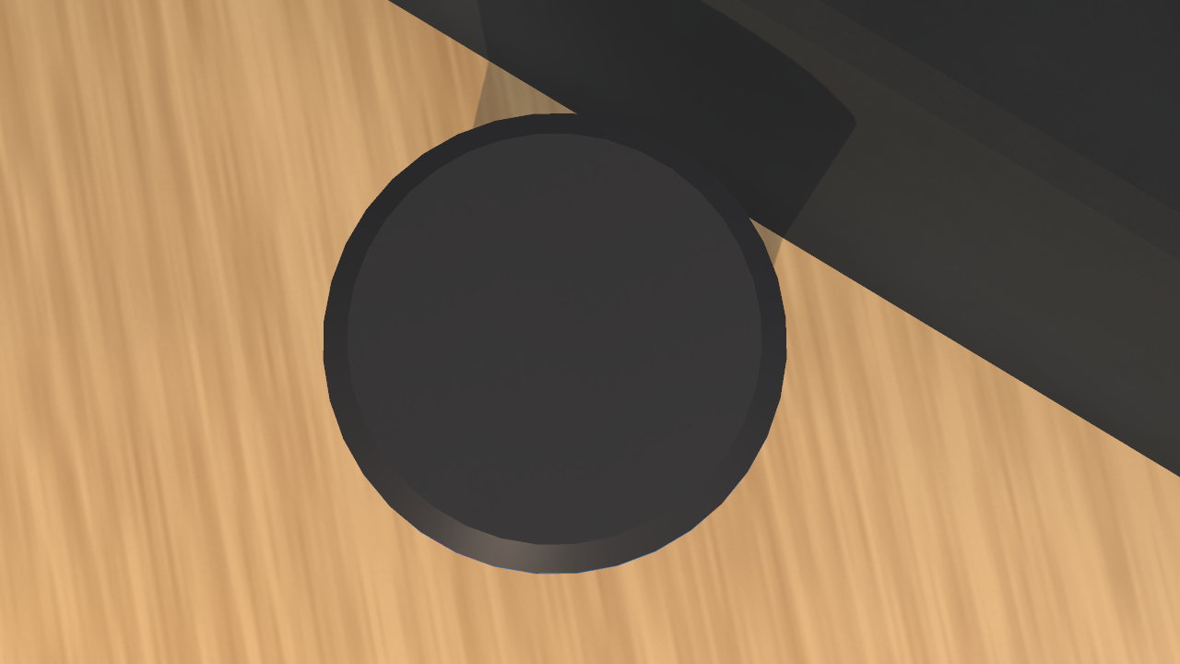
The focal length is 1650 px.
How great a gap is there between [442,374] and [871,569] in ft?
0.49

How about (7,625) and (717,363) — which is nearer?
(717,363)

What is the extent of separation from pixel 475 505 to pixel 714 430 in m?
0.04

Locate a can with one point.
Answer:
(555, 343)

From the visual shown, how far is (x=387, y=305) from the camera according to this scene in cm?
23.1

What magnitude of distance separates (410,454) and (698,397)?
0.04m

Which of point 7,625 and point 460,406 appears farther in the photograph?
point 7,625

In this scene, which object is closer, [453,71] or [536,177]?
[536,177]

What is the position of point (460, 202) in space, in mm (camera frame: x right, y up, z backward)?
(-18, 18, -233)

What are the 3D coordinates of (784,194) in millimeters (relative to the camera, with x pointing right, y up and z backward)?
(38, 27, -323)

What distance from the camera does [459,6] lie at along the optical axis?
333 mm

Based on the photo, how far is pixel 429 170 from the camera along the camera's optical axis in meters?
0.23

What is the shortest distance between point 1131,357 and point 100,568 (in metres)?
0.21

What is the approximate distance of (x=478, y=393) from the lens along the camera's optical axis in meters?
0.23

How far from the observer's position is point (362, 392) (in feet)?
0.75

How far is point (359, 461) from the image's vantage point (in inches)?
9.12

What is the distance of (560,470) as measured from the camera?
228 millimetres

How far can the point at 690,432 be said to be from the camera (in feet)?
0.75
